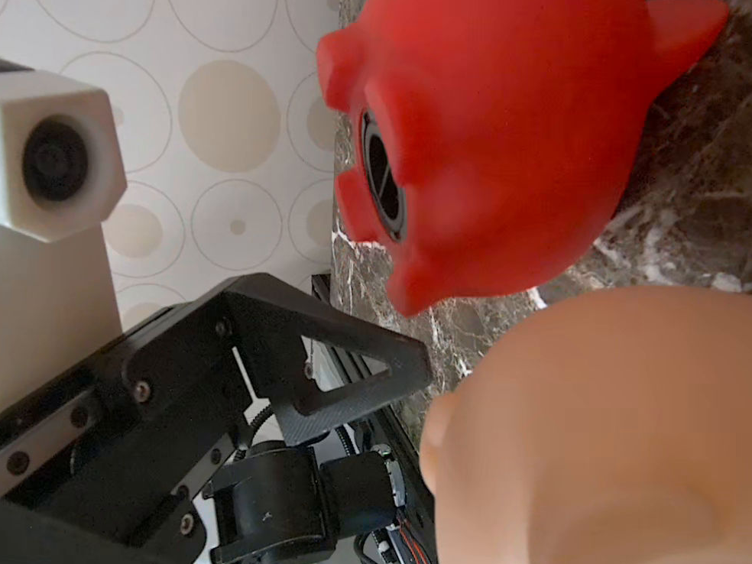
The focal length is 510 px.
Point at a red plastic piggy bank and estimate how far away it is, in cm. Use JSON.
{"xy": [503, 61], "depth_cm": 13.7}
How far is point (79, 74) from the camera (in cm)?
48.4
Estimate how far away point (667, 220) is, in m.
0.186
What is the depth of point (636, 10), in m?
0.146
